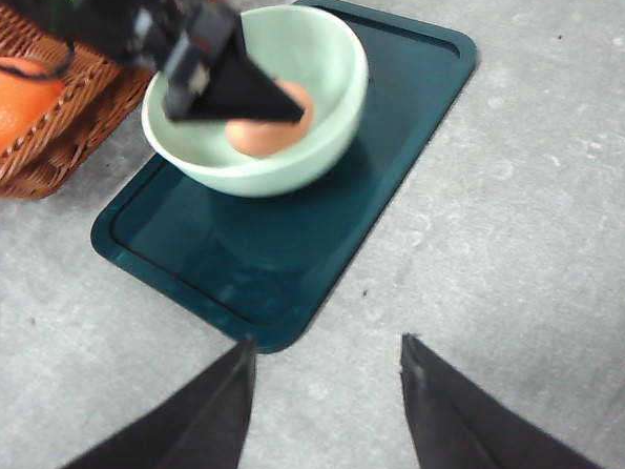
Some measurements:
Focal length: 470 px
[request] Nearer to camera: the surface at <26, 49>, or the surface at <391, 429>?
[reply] The surface at <391, 429>.
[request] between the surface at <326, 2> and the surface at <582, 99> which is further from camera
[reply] The surface at <326, 2>.
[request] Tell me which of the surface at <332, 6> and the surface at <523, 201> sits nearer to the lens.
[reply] The surface at <523, 201>.
